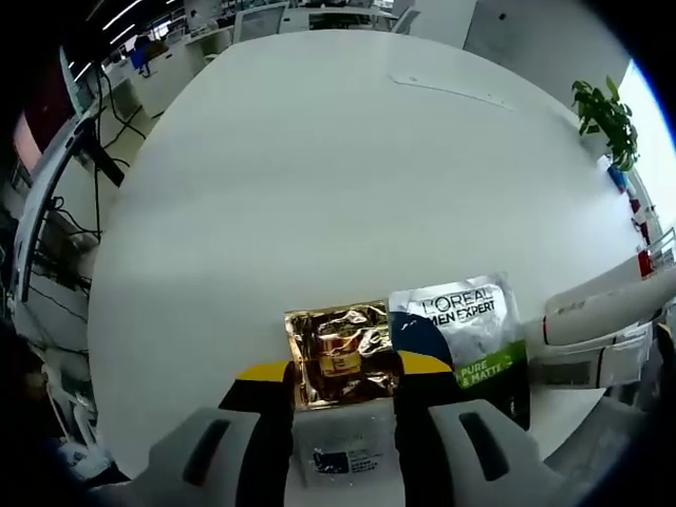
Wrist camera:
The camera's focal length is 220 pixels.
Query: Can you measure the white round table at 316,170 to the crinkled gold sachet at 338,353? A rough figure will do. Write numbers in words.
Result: sixteen centimetres
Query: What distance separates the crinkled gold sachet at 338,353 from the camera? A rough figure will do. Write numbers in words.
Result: eleven centimetres
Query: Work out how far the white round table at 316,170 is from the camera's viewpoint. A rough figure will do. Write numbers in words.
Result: twenty centimetres
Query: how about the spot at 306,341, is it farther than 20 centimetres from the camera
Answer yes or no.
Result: no
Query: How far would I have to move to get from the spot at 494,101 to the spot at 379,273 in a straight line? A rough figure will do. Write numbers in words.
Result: forty-eight centimetres
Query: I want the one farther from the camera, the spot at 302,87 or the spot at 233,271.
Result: the spot at 302,87
